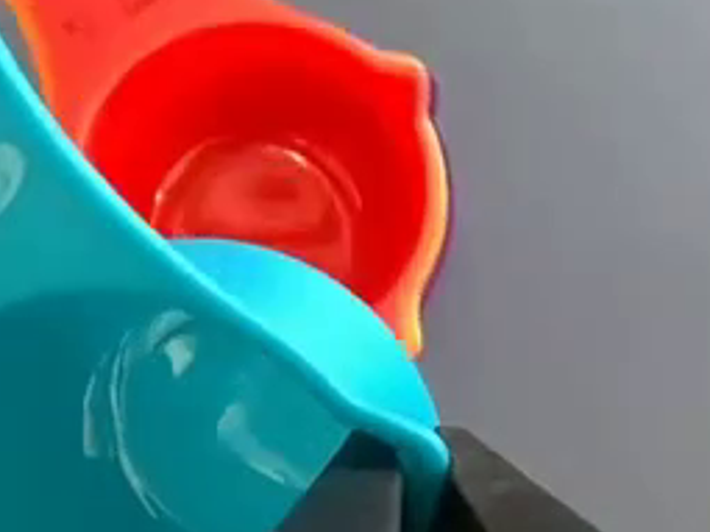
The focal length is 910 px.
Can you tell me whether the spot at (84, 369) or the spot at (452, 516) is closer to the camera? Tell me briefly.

Closer: the spot at (452, 516)

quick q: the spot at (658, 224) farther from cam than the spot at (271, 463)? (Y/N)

Y

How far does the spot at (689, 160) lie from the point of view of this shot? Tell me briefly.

Estimated at 24.4 centimeters.

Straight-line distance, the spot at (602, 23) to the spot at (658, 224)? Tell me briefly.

Estimated: 5.7 centimeters.

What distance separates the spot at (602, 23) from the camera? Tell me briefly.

The depth is 25.1 centimeters.

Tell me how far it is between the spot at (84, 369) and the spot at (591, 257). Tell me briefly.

About 15.4 centimeters, straight-line.

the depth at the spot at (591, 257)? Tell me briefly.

Estimated at 23.6 centimeters.

